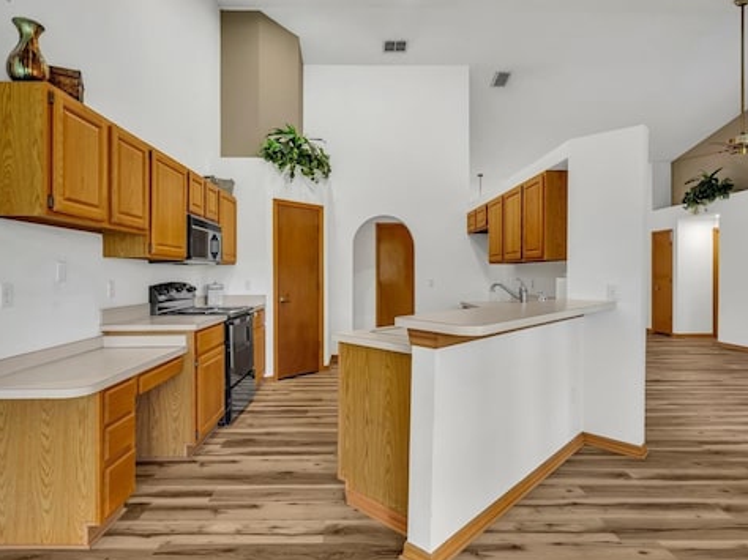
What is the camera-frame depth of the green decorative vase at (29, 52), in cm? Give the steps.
Opposite edges: (27, 17), (26, 81)
Physical span across the line of sight ≈ 29.2 cm
Span in pixels = √((27 − 26)² + (81 − 17)²) = 64 px
Focal length ≈ 420 px
Distance from the camera = focal length × physical span ÷ span in pixels = 420 × 29.2 ÷ 64 = 191.6 cm
